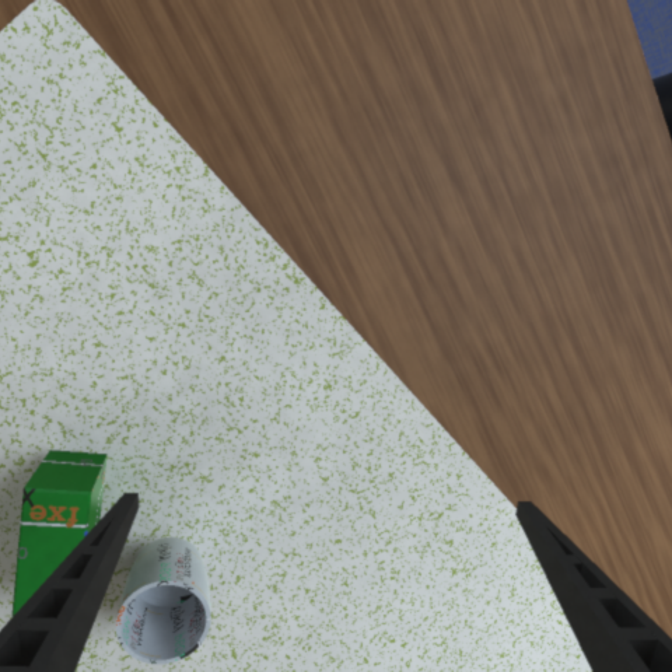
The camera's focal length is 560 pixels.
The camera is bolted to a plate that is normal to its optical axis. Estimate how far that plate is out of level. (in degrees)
17
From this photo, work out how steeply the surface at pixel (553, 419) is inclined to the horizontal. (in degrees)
0
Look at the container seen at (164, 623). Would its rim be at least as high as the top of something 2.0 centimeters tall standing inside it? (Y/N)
Y
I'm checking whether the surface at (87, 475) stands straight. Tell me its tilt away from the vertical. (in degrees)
0
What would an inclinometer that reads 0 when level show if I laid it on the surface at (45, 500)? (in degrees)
0
